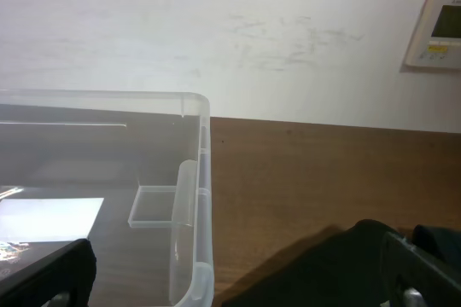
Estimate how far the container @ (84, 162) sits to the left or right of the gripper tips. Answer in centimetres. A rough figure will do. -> Left: 19 centimeters.
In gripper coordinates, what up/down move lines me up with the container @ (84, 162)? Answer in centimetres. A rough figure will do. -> Down: 9 centimeters.
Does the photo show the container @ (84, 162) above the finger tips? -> Yes.
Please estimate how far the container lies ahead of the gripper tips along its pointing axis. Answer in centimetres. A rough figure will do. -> 25 centimeters.
